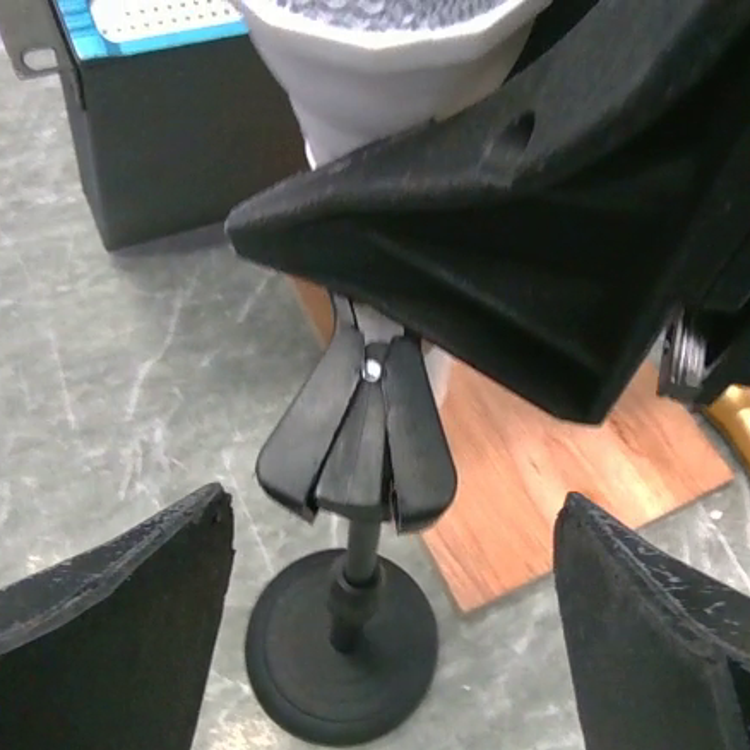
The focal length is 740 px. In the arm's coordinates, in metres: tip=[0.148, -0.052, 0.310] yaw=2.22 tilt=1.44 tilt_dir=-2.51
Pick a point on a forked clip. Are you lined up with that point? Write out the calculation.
Forked clip: pixel (360, 449)
Going straight down, the gripper lands at: (394, 502)
Error right in the image ~ -0.008 m
Error up in the image ~ 0.010 m
Image right, in the arm's axes = (cos(yaw), sin(yaw)) = (cos(2.22), sin(2.22)) = (-0.605, 0.797)
Image up, in the arm's axes = (-sin(yaw), cos(yaw)) = (-0.797, -0.605)
Move = error right * image right + error up * image up = -0.008 * (-0.605, 0.797) + 0.010 * (-0.797, -0.605) = (-0.003, -0.012) m
Target = tip + move = (0.148, -0.052) + (-0.003, -0.012) = (0.145, -0.064) m
Length of the move = sqrt((-0.003)**2 + (-0.012)**2) = 0.012 m
Lined up (within 0.02 m)? 0.012 < 0.02, so yes
